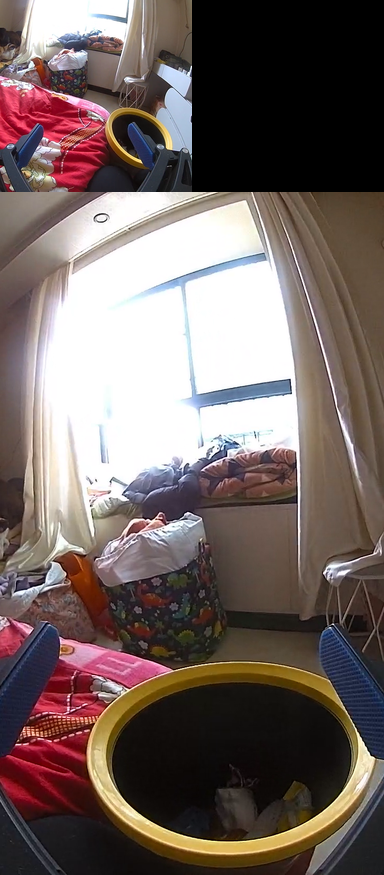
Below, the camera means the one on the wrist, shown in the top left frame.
the red flowered blanket at [17, 117] distance from the dinosaur-print basket at [69, 80]:
0.99 metres
point [58, 99] depth:
0.38 metres
point [84, 70] observed depth:
1.30 metres
straight-line distance point [58, 99] to point [61, 68]:
0.85 metres
depth order the dinosaur-print basket at [69, 80] vs the red flowered blanket at [17, 117] - farther:
the dinosaur-print basket
point [136, 64] depth from viewpoint:
1.26 metres
depth reading for point [94, 18]:
1.78 metres
